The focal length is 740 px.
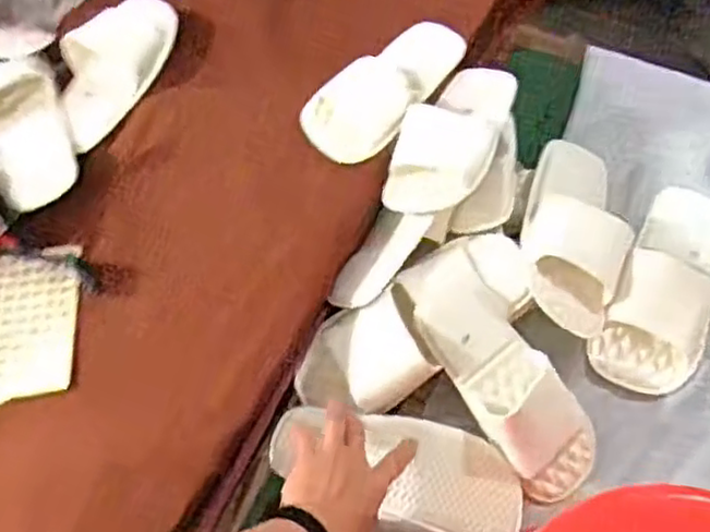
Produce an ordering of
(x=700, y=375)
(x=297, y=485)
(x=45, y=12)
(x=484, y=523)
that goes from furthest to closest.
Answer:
(x=45, y=12)
(x=700, y=375)
(x=484, y=523)
(x=297, y=485)

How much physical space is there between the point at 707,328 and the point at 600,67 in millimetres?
398

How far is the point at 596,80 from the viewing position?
100.4 cm

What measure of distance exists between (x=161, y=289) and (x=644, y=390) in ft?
1.67

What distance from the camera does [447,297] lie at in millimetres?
763

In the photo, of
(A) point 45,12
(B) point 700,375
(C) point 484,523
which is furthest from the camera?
(A) point 45,12

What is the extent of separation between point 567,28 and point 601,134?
0.548 feet

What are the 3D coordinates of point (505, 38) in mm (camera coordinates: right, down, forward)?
(204, -308, 1007)

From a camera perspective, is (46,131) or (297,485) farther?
(46,131)

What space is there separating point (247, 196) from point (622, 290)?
16.54 inches

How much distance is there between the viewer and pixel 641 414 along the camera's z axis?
76.5 cm

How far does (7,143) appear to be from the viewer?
81.4 cm

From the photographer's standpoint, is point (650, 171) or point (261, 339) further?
point (650, 171)

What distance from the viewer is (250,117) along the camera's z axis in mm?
871

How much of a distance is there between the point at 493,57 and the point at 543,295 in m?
0.40

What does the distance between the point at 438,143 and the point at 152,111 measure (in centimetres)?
33.3

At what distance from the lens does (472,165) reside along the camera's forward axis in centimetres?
77.8

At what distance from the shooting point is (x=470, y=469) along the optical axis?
0.69 m

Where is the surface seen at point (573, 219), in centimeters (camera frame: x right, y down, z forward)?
(23.8, -5.1, 81.2)

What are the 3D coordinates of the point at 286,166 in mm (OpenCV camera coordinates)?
(-77, -112, 835)

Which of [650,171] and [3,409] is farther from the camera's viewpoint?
[650,171]

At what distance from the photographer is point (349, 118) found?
826mm

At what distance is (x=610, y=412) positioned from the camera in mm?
768
